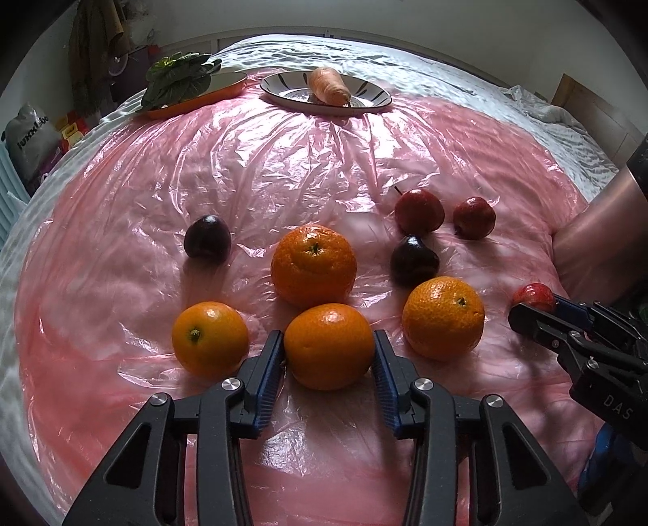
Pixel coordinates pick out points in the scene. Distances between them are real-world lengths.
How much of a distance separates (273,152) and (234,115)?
90 millimetres

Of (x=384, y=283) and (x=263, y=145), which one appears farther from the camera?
(x=263, y=145)

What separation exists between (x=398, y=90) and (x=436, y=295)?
411 mm

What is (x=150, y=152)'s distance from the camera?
16.4 cm

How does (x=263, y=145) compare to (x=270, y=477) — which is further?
(x=263, y=145)

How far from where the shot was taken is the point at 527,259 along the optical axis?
0.159m

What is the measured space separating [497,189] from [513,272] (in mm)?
104

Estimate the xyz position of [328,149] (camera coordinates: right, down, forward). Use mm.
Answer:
(3, -103, 190)

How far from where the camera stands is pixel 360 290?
137mm

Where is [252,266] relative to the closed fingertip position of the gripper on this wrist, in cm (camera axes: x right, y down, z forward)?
(-4.1, -3.8, 0.6)

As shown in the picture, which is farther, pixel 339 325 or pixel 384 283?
pixel 384 283

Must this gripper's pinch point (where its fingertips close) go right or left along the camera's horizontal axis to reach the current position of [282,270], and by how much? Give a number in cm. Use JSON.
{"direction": "left", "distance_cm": 2.0}

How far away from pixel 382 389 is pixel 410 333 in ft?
0.115

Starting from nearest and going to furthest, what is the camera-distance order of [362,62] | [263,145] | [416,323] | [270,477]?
[270,477] → [416,323] → [263,145] → [362,62]

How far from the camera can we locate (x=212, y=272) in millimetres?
132

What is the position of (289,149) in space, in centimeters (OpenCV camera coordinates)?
(-2.9, -10.1, 18.4)

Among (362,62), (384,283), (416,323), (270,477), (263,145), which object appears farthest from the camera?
(362,62)

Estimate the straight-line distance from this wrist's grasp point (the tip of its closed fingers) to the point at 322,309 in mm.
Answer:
31

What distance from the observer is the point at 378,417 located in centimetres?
9.7

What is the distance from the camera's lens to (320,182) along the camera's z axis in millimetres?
168

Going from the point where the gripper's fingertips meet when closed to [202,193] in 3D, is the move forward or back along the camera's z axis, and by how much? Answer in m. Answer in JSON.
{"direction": "forward", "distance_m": 0.019}

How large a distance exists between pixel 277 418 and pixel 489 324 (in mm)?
128

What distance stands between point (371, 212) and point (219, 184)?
0.107m

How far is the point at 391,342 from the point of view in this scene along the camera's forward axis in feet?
0.398

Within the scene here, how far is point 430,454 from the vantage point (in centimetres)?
4.7

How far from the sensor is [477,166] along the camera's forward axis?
213mm

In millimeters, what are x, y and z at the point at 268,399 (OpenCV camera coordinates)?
(-21, 47, 81)
